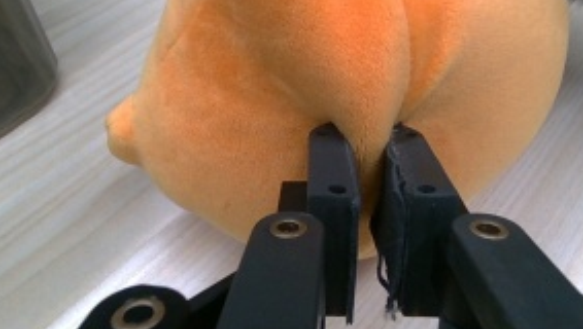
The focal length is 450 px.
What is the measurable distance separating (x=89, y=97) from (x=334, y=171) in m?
0.174

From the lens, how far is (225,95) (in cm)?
10.1

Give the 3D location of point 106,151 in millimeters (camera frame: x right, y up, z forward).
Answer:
(-81, 6, 201)

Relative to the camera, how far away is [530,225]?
174 mm

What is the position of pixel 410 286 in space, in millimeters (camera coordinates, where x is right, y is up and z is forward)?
(20, -20, 75)

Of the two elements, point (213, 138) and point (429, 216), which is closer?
point (429, 216)

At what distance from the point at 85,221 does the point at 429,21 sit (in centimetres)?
15.2

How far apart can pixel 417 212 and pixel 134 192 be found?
14.3 cm

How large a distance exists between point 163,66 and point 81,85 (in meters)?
0.135

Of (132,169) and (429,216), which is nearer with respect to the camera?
(429,216)

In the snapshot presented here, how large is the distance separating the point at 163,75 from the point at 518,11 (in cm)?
8.4

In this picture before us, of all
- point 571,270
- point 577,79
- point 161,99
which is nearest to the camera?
point 161,99

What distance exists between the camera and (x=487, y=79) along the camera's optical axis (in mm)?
96

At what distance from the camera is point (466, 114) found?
99 millimetres

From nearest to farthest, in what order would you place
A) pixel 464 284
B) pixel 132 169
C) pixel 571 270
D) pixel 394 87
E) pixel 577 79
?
pixel 464 284 < pixel 394 87 < pixel 571 270 < pixel 132 169 < pixel 577 79

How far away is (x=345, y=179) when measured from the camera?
0.268ft

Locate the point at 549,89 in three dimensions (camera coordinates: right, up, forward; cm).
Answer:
(7.0, 2.0, 11.6)

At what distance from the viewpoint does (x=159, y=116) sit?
11.4 centimetres

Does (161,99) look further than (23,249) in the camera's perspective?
No

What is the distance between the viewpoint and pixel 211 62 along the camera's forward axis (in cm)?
10.0

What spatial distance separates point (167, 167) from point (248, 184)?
0.083 ft

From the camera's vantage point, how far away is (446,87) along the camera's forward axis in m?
0.094

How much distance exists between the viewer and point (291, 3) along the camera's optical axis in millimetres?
85
